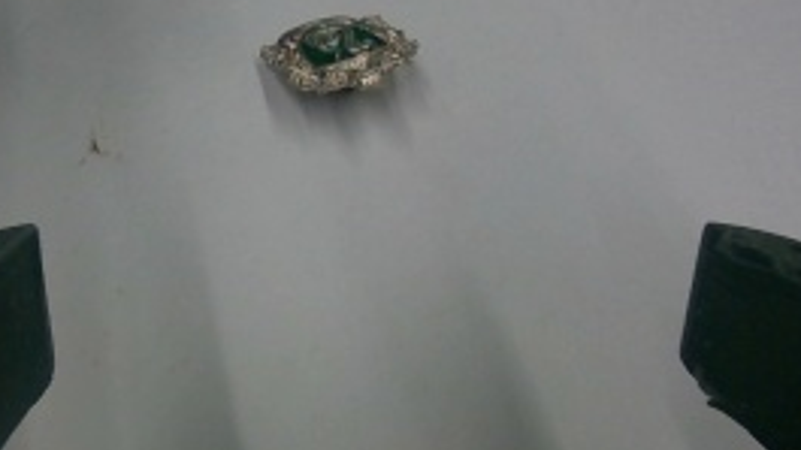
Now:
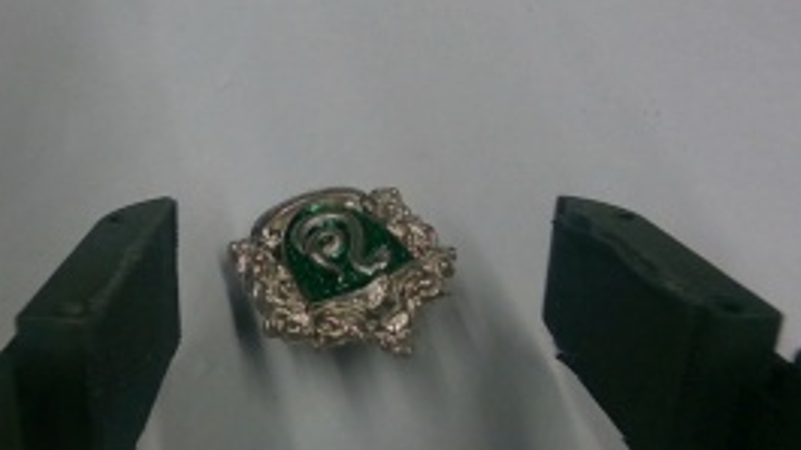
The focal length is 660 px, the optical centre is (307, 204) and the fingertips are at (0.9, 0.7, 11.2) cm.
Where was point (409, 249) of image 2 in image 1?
[386, 42]
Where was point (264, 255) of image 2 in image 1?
[286, 50]
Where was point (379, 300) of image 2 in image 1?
[363, 64]
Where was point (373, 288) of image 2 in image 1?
[358, 58]
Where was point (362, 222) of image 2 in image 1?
[354, 30]
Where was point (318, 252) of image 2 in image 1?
[324, 44]
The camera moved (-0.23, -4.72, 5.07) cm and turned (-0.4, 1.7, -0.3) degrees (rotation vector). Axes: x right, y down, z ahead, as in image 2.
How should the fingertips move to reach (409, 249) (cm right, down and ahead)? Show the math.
In image 1: (386, 42)
Lens distortion: small
Without the rotation = (386, 42) rotated by (0.4, -1.7, 0.3) degrees = (367, 38)
Shift in y = 38 - 249 = -211 px
Pixels from centre = 38 - 204 = -166 px
Depth = (focal length * move down - pixels from centre * move ahead) / shift = (660 * (-4.72) - (-166) * 5.07) / (-211) = (-3115.2 - (-841.62)) / (-211) = -2273.58 / (-211) = 10.8 cm
Right of the camera = (x - centre x) * depth / focal length = (409 - 307) * 10.8 / 660 = 1.7 cm
Down from the camera = (y - centre y) * depth / focal length = (249 - 204) * 10.8 / 660 = 0.7 cm
Offset = (right, down, depth) - fingertips = (1.7, 0.7, 10.8) - (0.9, 0.7, 11.2) = (0.8, 0.0, -0.4) cm
Between the fingers? yes
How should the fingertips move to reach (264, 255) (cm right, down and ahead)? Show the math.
In image 1: (286, 50)
Lens distortion: small
Without the rotation = (286, 50) rotated by (0.4, -1.7, 0.3) degrees = (267, 45)
Shift in y = 45 - 255 = -210 px
Pixels from centre = 45 - 204 = -159 px
Depth = (focal length * move down - pixels from centre * move ahead) / shift = (660 * (-4.72) - (-159) * 5.07) / (-210) = (-3115.2 - (-806.13)) / (-210) = -2309.07 / (-210) = 11.0 cm
Right of the camera = (x - centre x) * depth / focal length = (264 - 307) * 11.0 / 660 = -0.7 cm
Down from the camera = (y - centre y) * depth / focal length = (255 - 204) * 11.0 / 660 = 0.8 cm
Offset = (right, down, depth) - fingertips = (-0.7, 0.8, 11.0) - (0.9, 0.7, 11.2) = (-1.6, 0.1, -0.2) cm
Between the fingers? yes
